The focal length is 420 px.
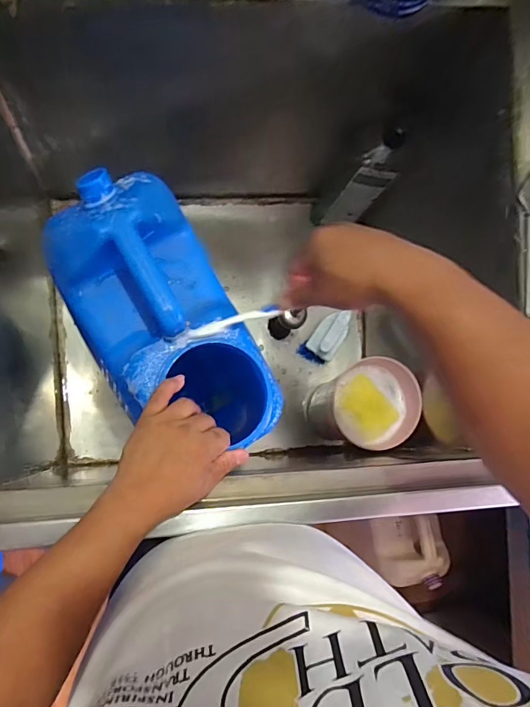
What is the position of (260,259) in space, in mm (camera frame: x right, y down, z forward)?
(-22, -159, 874)

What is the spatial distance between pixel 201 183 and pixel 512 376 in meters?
0.741

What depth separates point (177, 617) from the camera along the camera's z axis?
0.851 feet

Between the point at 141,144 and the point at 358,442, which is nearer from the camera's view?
the point at 358,442

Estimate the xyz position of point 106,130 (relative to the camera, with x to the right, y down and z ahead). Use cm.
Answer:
(-30.0, -38.2, 83.1)

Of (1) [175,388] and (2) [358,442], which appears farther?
(2) [358,442]

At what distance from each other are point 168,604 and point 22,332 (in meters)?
0.689

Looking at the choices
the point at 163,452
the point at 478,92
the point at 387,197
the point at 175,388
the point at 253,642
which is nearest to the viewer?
the point at 253,642

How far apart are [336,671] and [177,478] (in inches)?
7.90

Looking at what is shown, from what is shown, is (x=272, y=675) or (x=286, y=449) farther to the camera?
(x=286, y=449)

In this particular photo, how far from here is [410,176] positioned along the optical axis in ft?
2.545

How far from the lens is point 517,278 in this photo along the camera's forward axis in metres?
0.557

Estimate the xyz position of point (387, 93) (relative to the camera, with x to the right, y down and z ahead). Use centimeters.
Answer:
(16.2, -35.1, 74.2)

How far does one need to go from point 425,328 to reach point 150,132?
2.315ft

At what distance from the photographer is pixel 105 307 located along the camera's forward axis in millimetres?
463

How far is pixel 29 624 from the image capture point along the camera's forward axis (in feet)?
0.792

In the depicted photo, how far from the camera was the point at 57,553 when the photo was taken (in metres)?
0.287

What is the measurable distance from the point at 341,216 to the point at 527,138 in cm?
35.8

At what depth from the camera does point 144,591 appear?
27.8 cm

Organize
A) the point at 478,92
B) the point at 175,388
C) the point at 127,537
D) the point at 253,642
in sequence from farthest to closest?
1. the point at 478,92
2. the point at 175,388
3. the point at 127,537
4. the point at 253,642

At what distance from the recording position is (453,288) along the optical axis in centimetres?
33.7

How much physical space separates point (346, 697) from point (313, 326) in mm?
721

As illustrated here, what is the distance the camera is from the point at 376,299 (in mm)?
368
